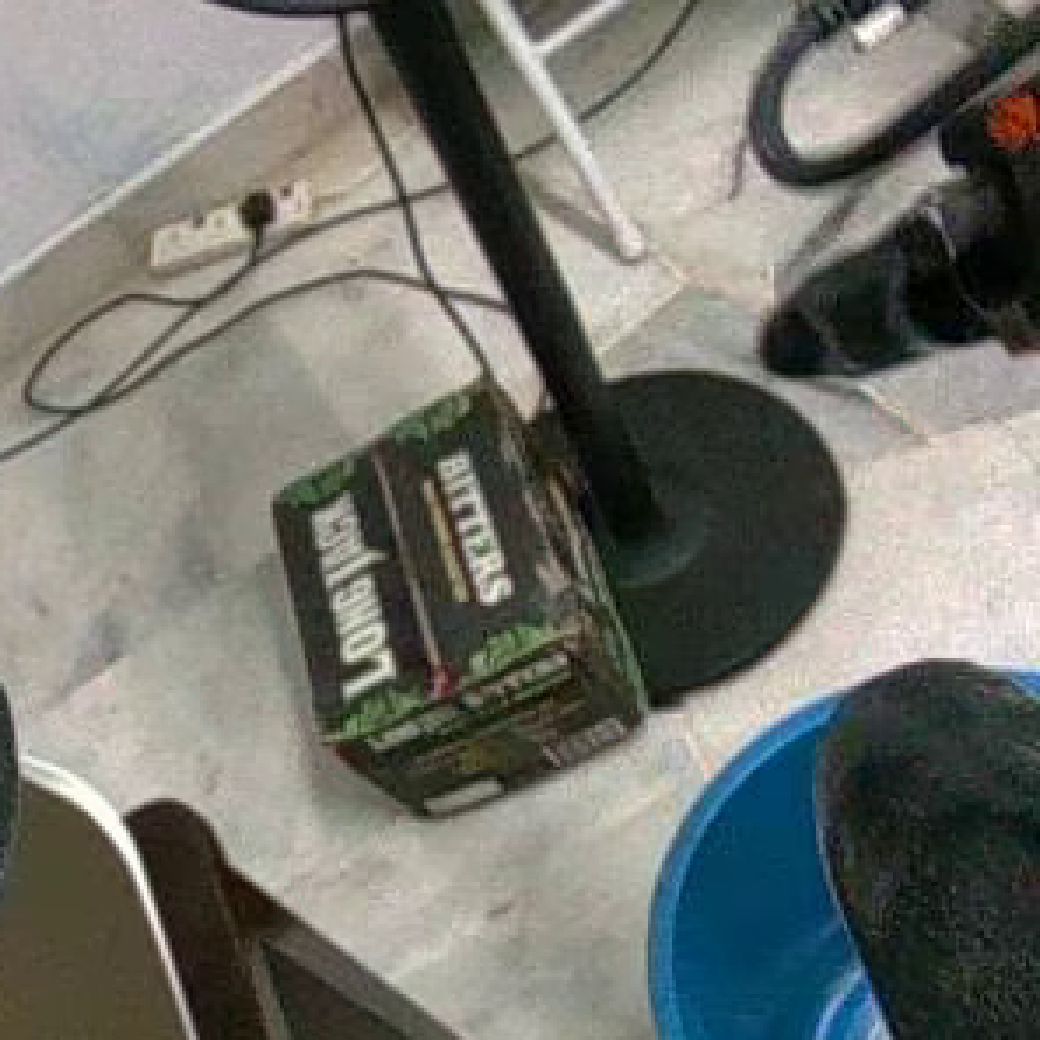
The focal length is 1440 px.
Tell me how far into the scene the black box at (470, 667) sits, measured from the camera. 0.888 m
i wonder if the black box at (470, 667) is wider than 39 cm no
